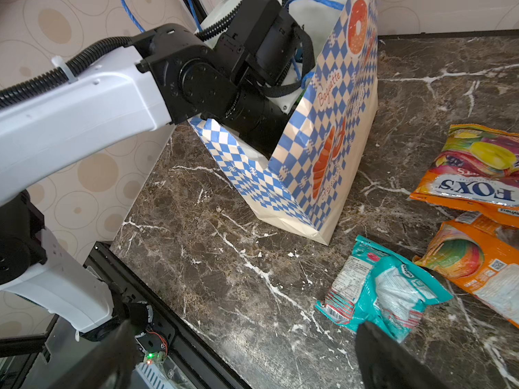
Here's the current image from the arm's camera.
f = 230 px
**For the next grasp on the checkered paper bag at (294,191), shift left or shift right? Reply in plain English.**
Horizontally, the checkered paper bag at (294,191) is offset from the gripper to the right.

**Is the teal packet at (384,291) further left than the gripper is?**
Nope.

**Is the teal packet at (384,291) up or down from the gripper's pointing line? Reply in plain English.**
For pointing at the teal packet at (384,291), the required vertical shift in the gripper's frame is down.

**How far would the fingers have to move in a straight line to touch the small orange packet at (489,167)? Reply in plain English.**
Distance from the claw tips to the small orange packet at (489,167) is estimated at 42.1 cm.

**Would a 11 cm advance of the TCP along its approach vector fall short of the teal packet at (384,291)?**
Yep.

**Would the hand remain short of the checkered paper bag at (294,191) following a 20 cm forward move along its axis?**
Nope.

